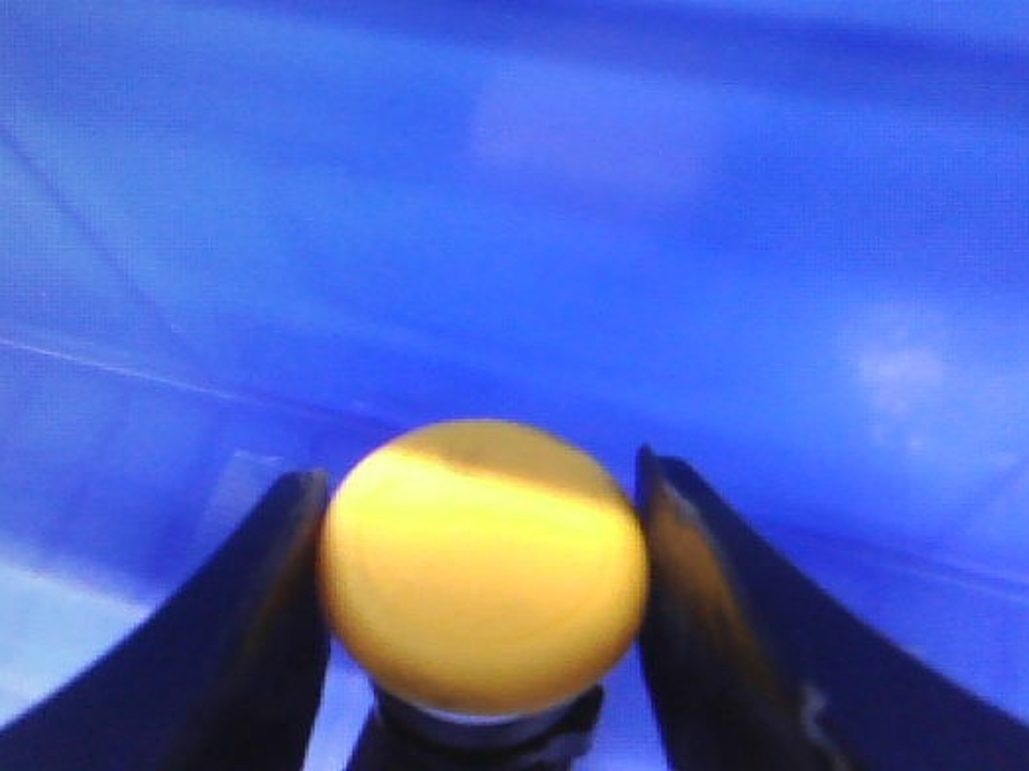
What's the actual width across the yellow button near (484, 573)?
The yellow button near (484, 573): about 3.5 centimetres.
